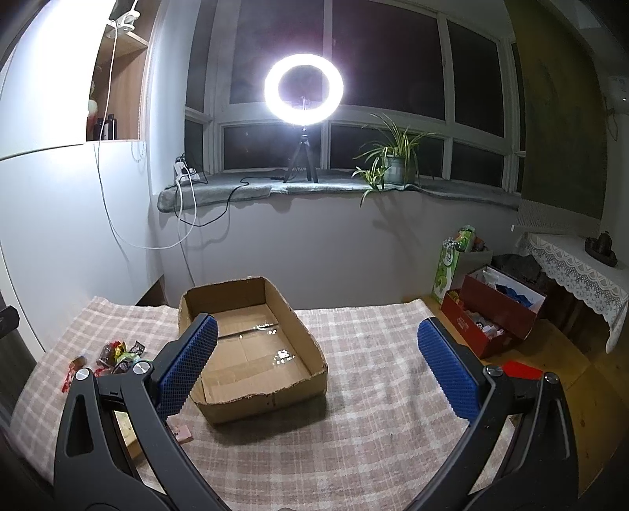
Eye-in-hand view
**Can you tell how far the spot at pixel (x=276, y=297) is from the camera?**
42.0 cm

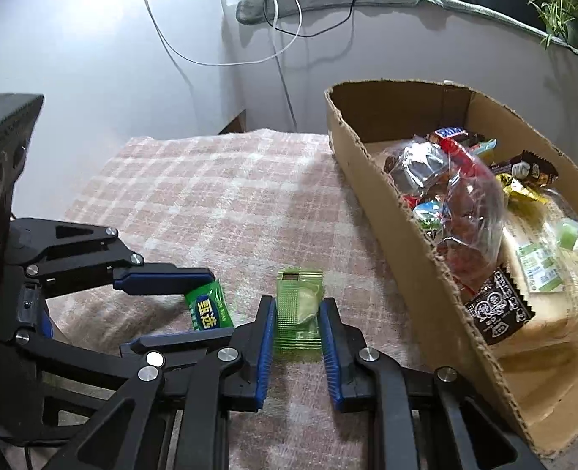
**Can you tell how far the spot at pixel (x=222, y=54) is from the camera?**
52.0 cm

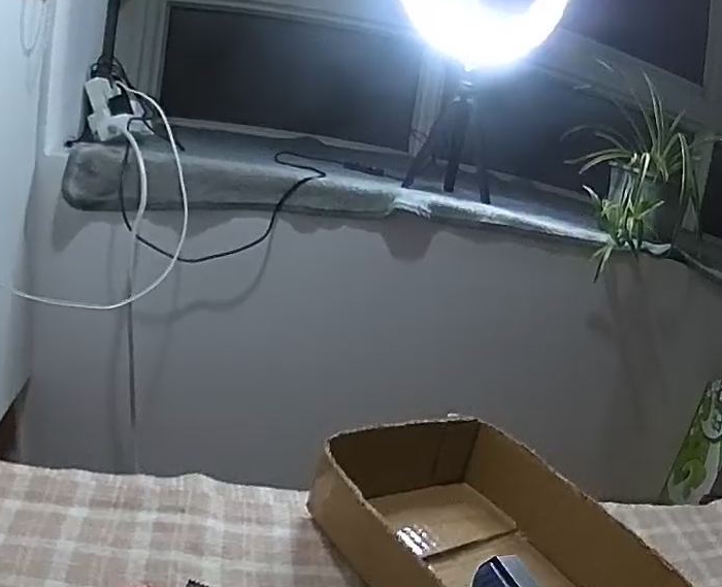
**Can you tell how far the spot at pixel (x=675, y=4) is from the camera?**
160.4 cm

